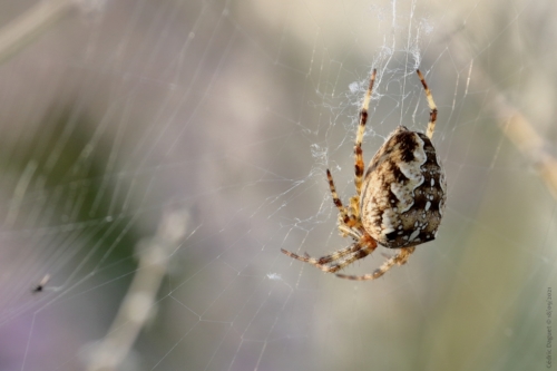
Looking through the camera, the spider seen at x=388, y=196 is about 7.0cm away.
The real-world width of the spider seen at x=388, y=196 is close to 1.4cm.
